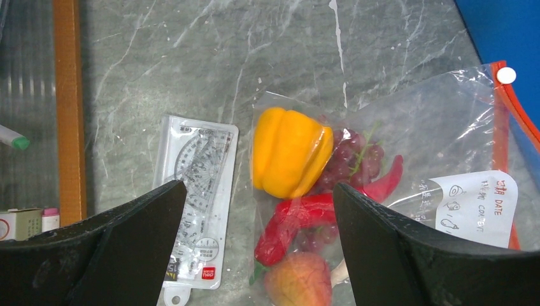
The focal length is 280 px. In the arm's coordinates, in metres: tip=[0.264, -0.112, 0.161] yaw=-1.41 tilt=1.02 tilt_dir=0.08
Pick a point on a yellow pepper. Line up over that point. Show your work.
Yellow pepper: pixel (293, 141)
Going straight down, the gripper lands at: (244, 188)
Error right in the picture ~ 0.037 m
Error up in the picture ~ 0.040 m
Picture right, in the arm's axes = (cos(yaw), sin(yaw)) = (cos(-1.41), sin(-1.41)) = (0.160, -0.987)
Picture up, in the arm's axes = (-sin(yaw), cos(yaw)) = (0.987, 0.160)
Move = error right * picture right + error up * picture up = 0.037 * (0.160, -0.987) + 0.040 * (0.987, 0.160) = (0.045, -0.030) m
New position = tip + move = (0.264, -0.112) + (0.045, -0.030) = (0.309, -0.142) m
Length of the move = sqrt(0.045**2 + (-0.030)**2) = 0.054 m
Lined up to begin with (within 0.02 m)? 0.054 >= 0.02, so no
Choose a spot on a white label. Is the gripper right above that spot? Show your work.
White label: pixel (477, 206)
Going straight down, the gripper lands at: (244, 188)
Error right in the picture ~ 0.179 m
Error up in the picture ~ -0.013 m
Picture right, in the arm's axes = (cos(yaw), sin(yaw)) = (cos(-1.41), sin(-1.41)) = (0.160, -0.987)
Picture up, in the arm's axes = (-sin(yaw), cos(yaw)) = (0.987, 0.160)
Move = error right * picture right + error up * picture up = 0.179 * (0.160, -0.987) + (-0.013) * (0.987, 0.160) = (0.016, -0.179) m
New position = tip + move = (0.264, -0.112) + (0.016, -0.179) = (0.280, -0.291) m
Length of the move = sqrt(0.016**2 + (-0.179)**2) = 0.180 m
Lined up (within 0.02 m)? 0.180 >= 0.02, so no
